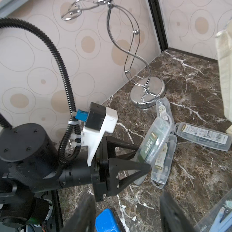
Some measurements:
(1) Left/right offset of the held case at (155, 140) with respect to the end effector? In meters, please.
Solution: 0.049 m right.
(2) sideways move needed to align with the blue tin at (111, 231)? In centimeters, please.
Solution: 3.9 cm left.
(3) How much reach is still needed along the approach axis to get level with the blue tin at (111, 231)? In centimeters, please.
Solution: Approx. 12.8 cm.
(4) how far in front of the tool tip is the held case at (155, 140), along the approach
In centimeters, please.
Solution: Approx. 15.0 cm.
